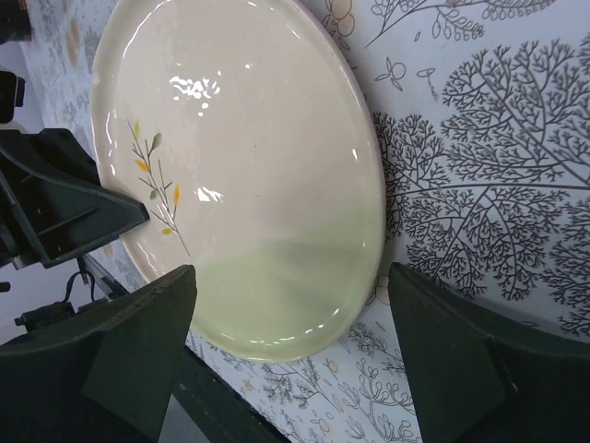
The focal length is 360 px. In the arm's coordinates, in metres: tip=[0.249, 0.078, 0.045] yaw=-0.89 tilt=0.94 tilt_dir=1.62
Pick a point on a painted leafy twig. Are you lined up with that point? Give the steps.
Painted leafy twig: pixel (159, 186)
Going straight down, the gripper lands at: (329, 255)
Gap right in the image ≈ -0.127 m
Gap up in the image ≈ 0.010 m
Image right, in the arm's axes = (cos(yaw), sin(yaw)) = (cos(-0.89), sin(-0.89)) = (0.629, -0.777)
Image up, in the arm's axes = (-sin(yaw), cos(yaw)) = (0.777, 0.629)
Move = gap right × image right + gap up × image up = -0.127 × (0.629, -0.777) + 0.010 × (0.777, 0.629) = (-0.072, 0.105) m
New position = tip + move = (0.249, 0.078) + (-0.072, 0.105) = (0.177, 0.183) m
Length of the move = √((-0.072)² + 0.105²) = 0.127 m
Lined up (within 0.02 m)? 0.127 ≥ 0.02, so no
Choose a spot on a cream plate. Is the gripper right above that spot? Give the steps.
Cream plate: pixel (232, 125)
Going straight down, the gripper lands at: (329, 255)
Gap right in the image ≈ -0.059 m
Gap up in the image ≈ 0.053 m
Image right, in the arm's axes = (cos(yaw), sin(yaw)) = (cos(-0.89), sin(-0.89)) = (0.629, -0.777)
Image up, in the arm's axes = (-sin(yaw), cos(yaw)) = (0.777, 0.629)
Move = gap right × image right + gap up × image up = -0.059 × (0.629, -0.777) + 0.053 × (0.777, 0.629) = (0.004, 0.079) m
New position = tip + move = (0.249, 0.078) + (0.004, 0.079) = (0.253, 0.157) m
Length of the move = √(0.004² + 0.079²) = 0.079 m
Lined up (within 0.02 m)? 0.079 ≥ 0.02, so no
